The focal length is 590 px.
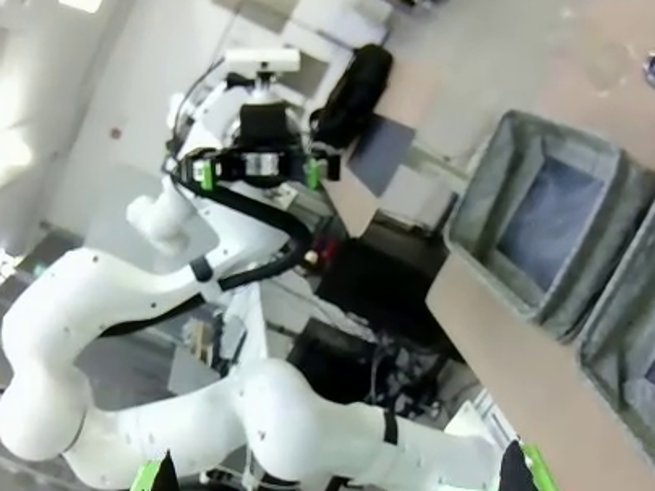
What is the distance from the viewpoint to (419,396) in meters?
2.505

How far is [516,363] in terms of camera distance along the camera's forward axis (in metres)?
0.700

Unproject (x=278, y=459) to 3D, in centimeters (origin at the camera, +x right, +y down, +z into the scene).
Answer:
(-6.1, 26.7, 70.3)

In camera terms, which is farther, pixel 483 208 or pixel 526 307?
pixel 483 208

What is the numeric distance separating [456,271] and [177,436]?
0.499m

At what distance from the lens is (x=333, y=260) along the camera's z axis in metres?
1.842

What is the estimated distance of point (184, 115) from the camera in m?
0.658

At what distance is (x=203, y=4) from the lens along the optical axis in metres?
5.226

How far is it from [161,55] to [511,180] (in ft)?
16.816

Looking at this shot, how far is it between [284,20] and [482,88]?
9.772ft

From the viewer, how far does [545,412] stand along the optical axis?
0.615m

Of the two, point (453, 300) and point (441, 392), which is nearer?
point (453, 300)

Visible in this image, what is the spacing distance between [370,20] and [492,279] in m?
5.202

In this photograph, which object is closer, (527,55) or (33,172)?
(527,55)

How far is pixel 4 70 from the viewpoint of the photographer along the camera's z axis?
3037 mm

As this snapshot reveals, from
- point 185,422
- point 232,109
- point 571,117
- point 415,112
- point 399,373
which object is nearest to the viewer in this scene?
point 232,109

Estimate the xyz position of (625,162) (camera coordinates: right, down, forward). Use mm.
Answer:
(310, -92, 562)

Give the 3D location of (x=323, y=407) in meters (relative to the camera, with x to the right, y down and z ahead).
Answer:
(-0.005, 0.217, 0.773)

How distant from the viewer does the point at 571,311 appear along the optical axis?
610 mm

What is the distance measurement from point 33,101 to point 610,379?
421.3 centimetres

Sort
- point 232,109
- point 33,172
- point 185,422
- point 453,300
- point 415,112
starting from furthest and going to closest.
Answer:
point 33,172, point 415,112, point 453,300, point 185,422, point 232,109

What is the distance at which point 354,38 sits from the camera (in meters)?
5.457

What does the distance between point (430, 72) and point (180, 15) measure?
4133 mm
